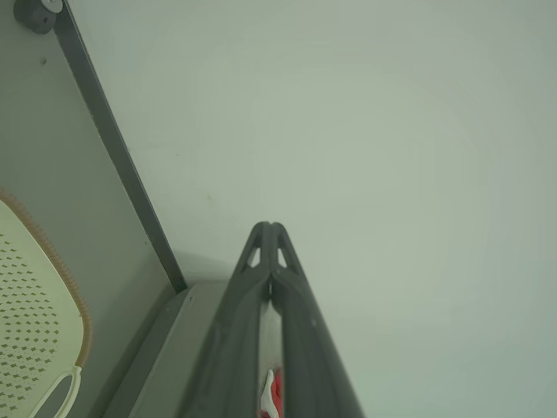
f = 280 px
The camera depth at the point at x=148, y=223 is seventy-four centimetres.
The point at x=220, y=65 has a depth from the camera of fifty-four centimetres.
The point at x=225, y=197 is at a depth of sixty-eight centimetres.
Straight-line distance, the point at x=148, y=223 to the point at x=220, y=65: forty-four centimetres.
Seen from the camera, the point at x=49, y=164 lies at a depth of fifty-two centimetres.
